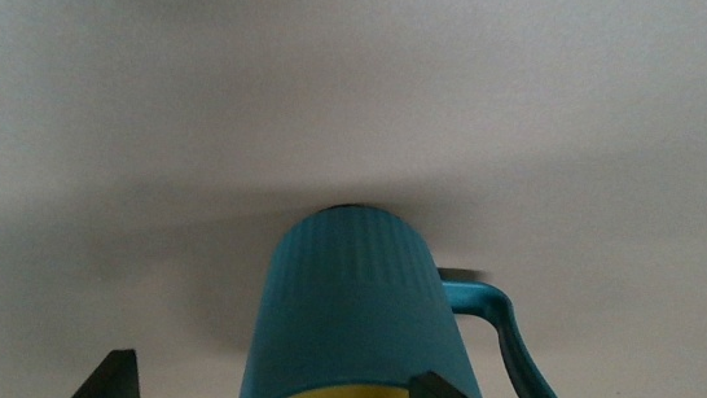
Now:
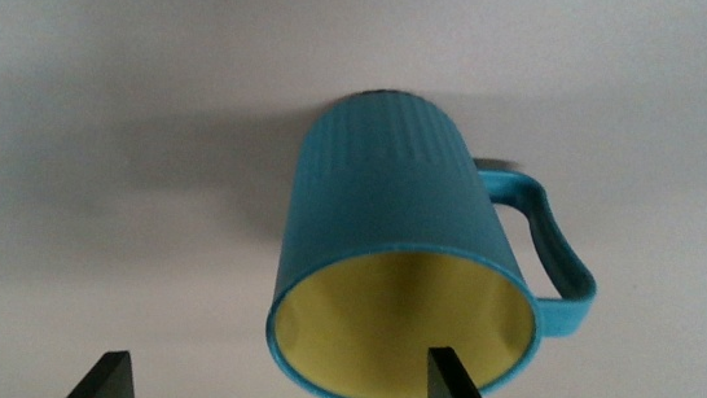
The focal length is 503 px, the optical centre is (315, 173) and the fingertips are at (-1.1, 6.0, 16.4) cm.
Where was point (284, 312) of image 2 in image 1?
out of view
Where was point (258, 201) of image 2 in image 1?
[225, 312]
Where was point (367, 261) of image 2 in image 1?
[326, 394]
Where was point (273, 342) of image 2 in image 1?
out of view
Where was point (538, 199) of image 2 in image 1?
[505, 311]
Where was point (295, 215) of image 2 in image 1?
[259, 339]
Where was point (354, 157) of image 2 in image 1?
[317, 278]
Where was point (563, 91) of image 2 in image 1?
[534, 191]
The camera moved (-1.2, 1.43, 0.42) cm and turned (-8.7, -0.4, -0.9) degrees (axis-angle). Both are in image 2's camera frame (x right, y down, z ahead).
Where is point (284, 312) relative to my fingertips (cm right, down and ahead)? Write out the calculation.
Same point in image 1: out of view, so can't triangulate
Estimated depth ≈ 16.1 cm
Right of the camera = (x − centre x) × depth / focal length = (284 − 315) × 16.1 / 503 = -1.0 cm
Down from the camera = (y − centre y) × depth / focal length = (312 − 173) × 16.1 / 503 = 4.4 cm
From the fingertips = (right, down, depth) − fingertips = (-1.0, 4.4, 16.1) − (-1.1, 6.0, 16.4) = (0.1, -1.6, -0.3) cm
Would closing now pinch that exact spot? maybe
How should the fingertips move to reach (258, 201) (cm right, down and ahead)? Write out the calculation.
Same point in image 1: (225, 312)
Lens distortion: small
Corrected for the turn = (225, 312) rotated by (8.7, 0.4, 0.9) degrees = (230, 231)
Disparity in y = 231 − 201 = 30 px
Pixels from centre = 231 − 173 = 58 px
Depth = (focal length × move down − pixels from centre × move ahead) / disparity = (503 × 1.43 − 58 × 0.42) / 30 = (719.29 − 24.36) / 30 = 694.93 / 30 = 23.2 cm
Right of the camera = (x − centre x) × depth / focal length = (258 − 315) × 23.2 / 503 = -2.6 cm
Down from the camera = (y − centre y) × depth / focal length = (201 − 173) × 23.2 / 503 = 1.3 cm
From the fingertips = (right, down, depth) − fingertips = (-2.6, 1.3, 23.2) − (-1.1, 6.0, 16.4) = (-1.5, -4.7, 6.8) cm
Would closing now pinch that exact spot? no
